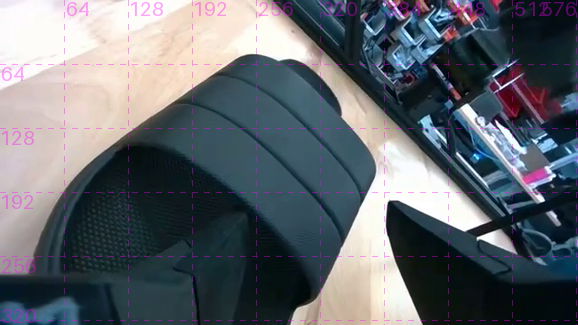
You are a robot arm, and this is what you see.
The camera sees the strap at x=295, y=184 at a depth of 4.5 inches.
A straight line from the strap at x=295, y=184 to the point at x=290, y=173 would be 0.2 inches long.
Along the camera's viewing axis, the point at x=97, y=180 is 4.2 inches out.
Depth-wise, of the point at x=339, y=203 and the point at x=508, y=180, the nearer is the point at x=339, y=203.
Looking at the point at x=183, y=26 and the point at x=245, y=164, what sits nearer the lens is the point at x=245, y=164.
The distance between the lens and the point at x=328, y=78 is 14.1 inches.
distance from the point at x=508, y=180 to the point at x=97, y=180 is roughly 102.8 inches
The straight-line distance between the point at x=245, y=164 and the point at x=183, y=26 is 6.5 inches.
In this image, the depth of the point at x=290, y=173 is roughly 4.5 inches.
